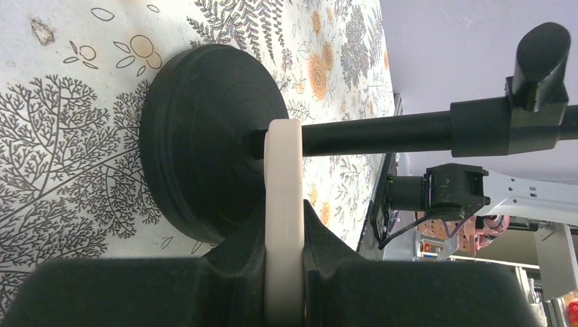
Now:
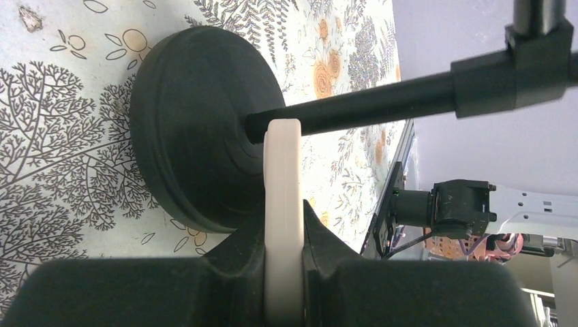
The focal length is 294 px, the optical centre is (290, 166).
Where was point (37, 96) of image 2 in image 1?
[54, 110]
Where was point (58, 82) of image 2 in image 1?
[73, 94]
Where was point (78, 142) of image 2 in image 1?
[96, 152]
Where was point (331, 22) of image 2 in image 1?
[323, 14]
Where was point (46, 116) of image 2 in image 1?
[64, 130]
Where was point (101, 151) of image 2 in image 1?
[118, 160]
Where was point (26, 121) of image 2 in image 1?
[47, 136]
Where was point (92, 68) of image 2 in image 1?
[104, 77]
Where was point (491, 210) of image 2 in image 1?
[485, 195]
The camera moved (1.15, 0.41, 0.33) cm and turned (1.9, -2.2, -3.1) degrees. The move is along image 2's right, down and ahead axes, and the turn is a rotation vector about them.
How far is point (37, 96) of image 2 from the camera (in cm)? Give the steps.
Same point in image 1: (54, 110)
Lens distortion: small
With the camera's turn undone = (54, 110) rotated by (-1.9, 2.2, 3.1) degrees = (76, 110)
Shift in x = 76 − 37 = 39 px
Pixels from centre = 76 − 290 = -214 px
Depth = (focal length × move right − pixels from centre × move ahead) ÷ shift = (294 × 1.15 − (-214) × 0.33) ÷ 39 = (338.1 − (-70.62)) ÷ 39 = 408.72 ÷ 39 = 10.5 cm
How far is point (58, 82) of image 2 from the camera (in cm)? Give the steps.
Same point in image 1: (73, 94)
Lens distortion: small
With the camera's turn undone = (73, 94) rotated by (-1.9, 2.2, 3.1) degrees = (95, 95)
Shift in x = 95 − 58 = 37 px
Pixels from centre = 95 − 290 = -195 px
Depth = (focal length × move right − pixels from centre × move ahead) ÷ shift = (294 × 1.15 − (-195) × 0.33) ÷ 37 = (338.1 − (-64.35)) ÷ 37 = 402.45 ÷ 37 = 10.9 cm
